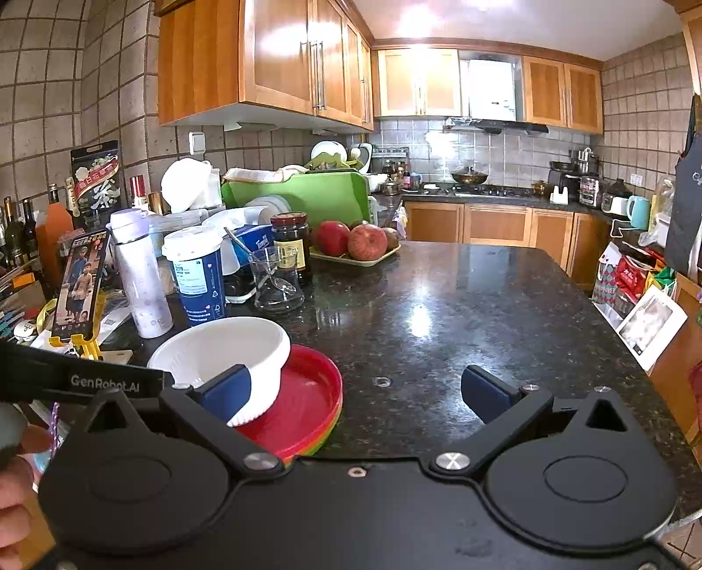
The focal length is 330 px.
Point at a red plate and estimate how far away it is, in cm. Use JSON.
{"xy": [303, 414], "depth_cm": 28.8}
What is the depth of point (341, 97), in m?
1.65
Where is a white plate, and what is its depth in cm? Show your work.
Pixel: (330, 147)
Opposite edges: (312, 149), (346, 151)
Size in the image = sqrt((346 - 312)^2 + (151 - 149)^2) = 34 px
True size ≈ 21.7 cm
Depth = focal length * true size / size in the image = 330 * 21.7 / 34 = 210.6 cm
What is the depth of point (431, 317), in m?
0.47
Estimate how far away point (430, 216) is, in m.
2.62
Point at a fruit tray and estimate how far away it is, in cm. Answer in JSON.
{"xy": [369, 264], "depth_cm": 65.8}
